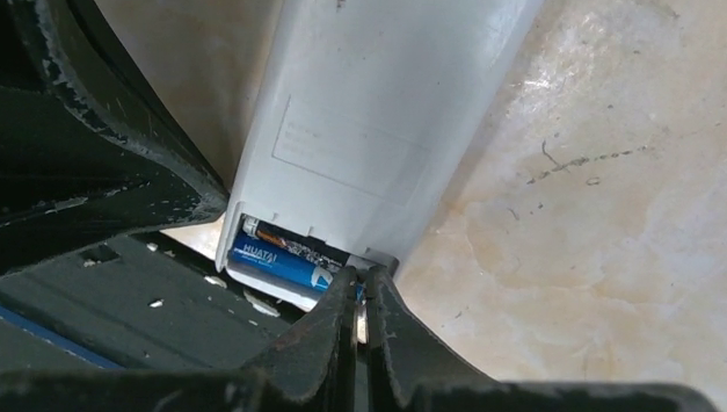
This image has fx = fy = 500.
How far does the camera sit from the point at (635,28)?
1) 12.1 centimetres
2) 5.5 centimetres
1

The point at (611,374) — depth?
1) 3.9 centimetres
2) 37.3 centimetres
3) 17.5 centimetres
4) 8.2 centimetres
3

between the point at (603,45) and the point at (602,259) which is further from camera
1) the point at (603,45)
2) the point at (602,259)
2

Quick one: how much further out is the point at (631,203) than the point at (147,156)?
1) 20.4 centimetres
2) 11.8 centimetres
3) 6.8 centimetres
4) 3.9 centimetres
4

